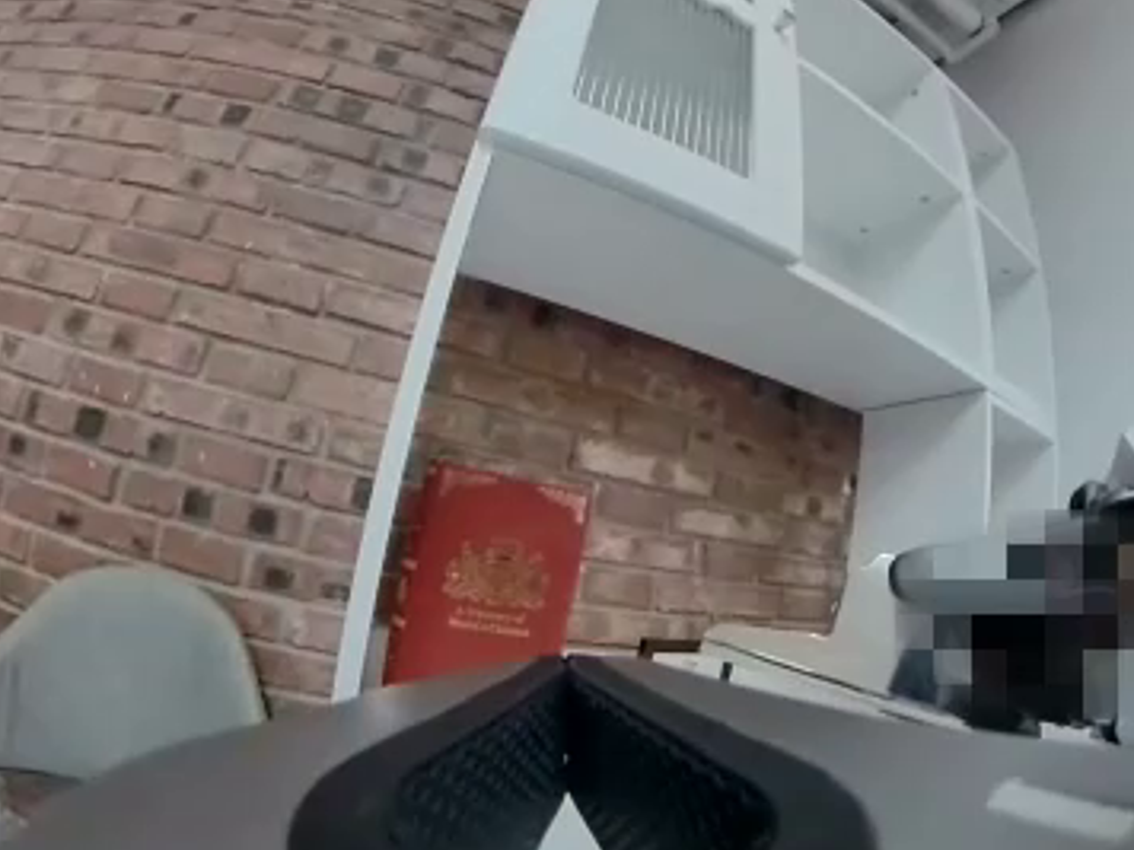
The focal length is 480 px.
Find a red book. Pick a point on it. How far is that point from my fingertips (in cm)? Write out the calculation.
Where the fingertips would meet: pixel (605, 647), depth ≈ 11.0 cm
Red book: pixel (488, 571), depth ≈ 47.5 cm
Forward = object depth − fingertip depth = 47.5 − 11.0 = 36.5 cm
Right of the fingertips ≈ -9.3 cm
Down from the fingertips ≈ 9.4 cm
Straight-line distance = √(forward² + right² + down²) = √(36.5² + (-9.3)² + 9.4²) = 38.8 cm
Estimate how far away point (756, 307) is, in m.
0.512
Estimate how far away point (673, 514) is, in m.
0.713
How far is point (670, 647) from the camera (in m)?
0.573
